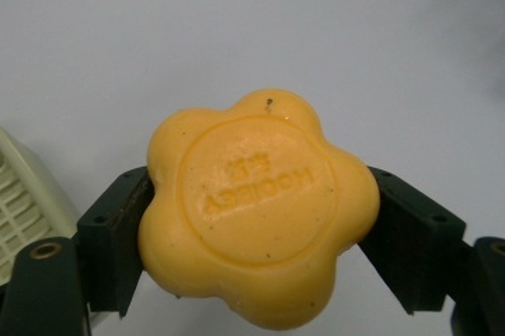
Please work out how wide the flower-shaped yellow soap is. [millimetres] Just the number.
55
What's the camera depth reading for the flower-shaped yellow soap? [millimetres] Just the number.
67
